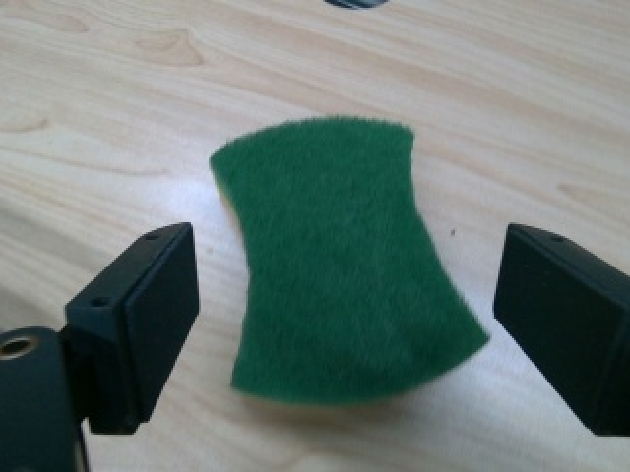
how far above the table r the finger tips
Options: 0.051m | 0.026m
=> 0.051m
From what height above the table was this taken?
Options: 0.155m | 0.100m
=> 0.155m
